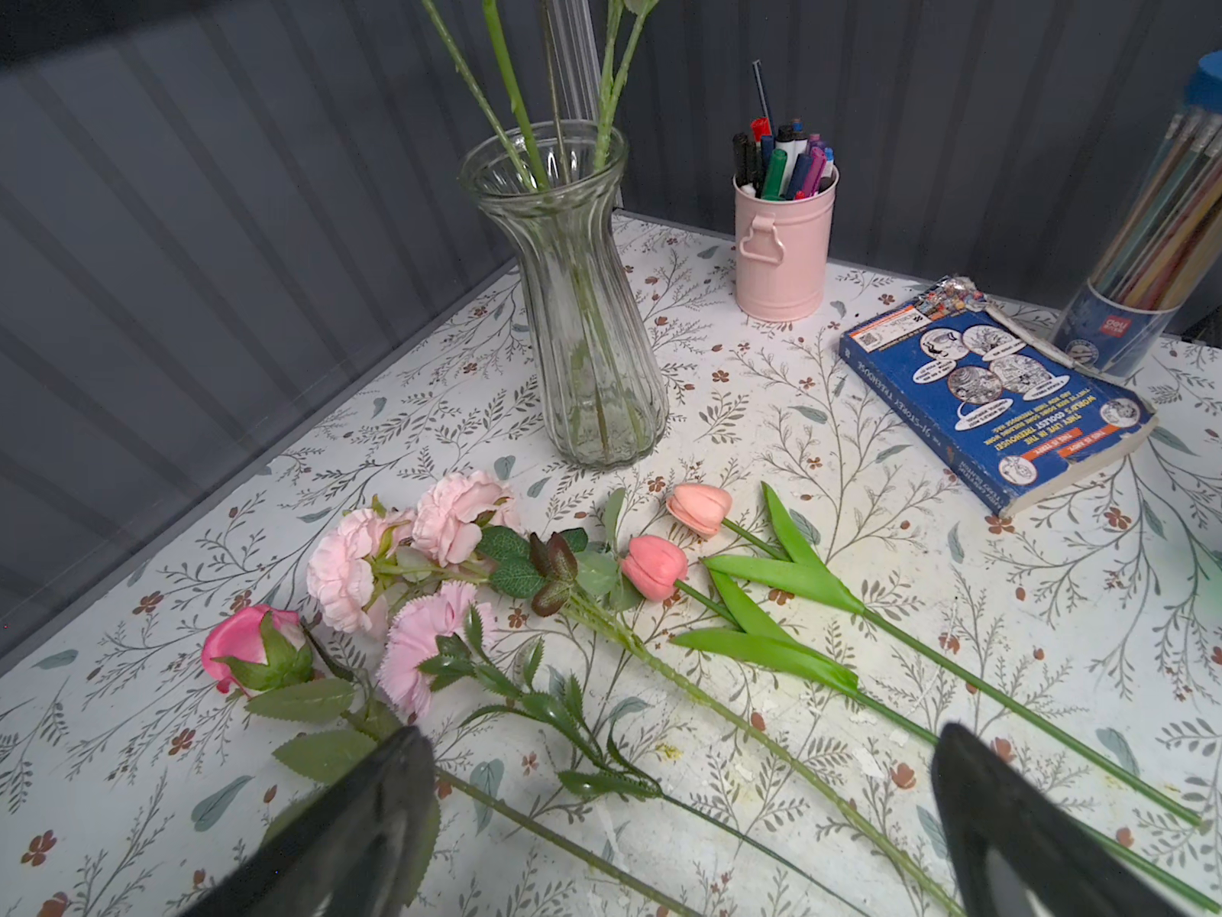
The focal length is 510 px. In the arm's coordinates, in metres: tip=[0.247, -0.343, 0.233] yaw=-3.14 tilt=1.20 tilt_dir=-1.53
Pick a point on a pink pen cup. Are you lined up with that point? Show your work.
Pink pen cup: at (780, 234)
Spot straight below the gripper: (725, 875)
Gap right in the image ≈ 0.081 m
Gap up in the image ≈ 0.412 m
Image right, in the arm's axes = (cos(yaw), sin(yaw)) = (cos(-3.14), sin(-3.14)) = (-1.000, -0.002)
Image up, in the arm's axes = (-sin(yaw), cos(yaw)) = (0.002, -1.000)
Move = gap right × image right + gap up × image up = 0.081 × (-1.000, -0.002) + 0.412 × (0.002, -1.000) = (-0.080, -0.412) m
Target = tip + move = (0.247, -0.343) + (-0.080, -0.412) = (0.167, -0.755) m
Distance to move = √((-0.080)² + (-0.412)²) = 0.420 m
Lined up (within 0.02 m)? 0.420 ≥ 0.02, so no
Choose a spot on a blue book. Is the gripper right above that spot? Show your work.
Blue book: at (1020, 418)
Spot straight below the gripper: (725, 875)
Gap right in the image ≈ 0.236 m
Gap up in the image ≈ 0.249 m
Image right, in the arm's axes = (cos(yaw), sin(yaw)) = (cos(-3.14), sin(-3.14)) = (-1.000, -0.002)
Image up, in the arm's axes = (-sin(yaw), cos(yaw)) = (0.002, -1.000)
Move = gap right × image right + gap up × image up = 0.236 × (-1.000, -0.002) + 0.249 × (0.002, -1.000) = (-0.236, -0.249) m
Target = tip + move = (0.247, -0.343) + (-0.236, -0.249) = (0.011, -0.592) m
Distance to move = √((-0.236)² + (-0.249)²) = 0.343 m
Lined up (within 0.02 m)? 0.343 ≥ 0.02, so no
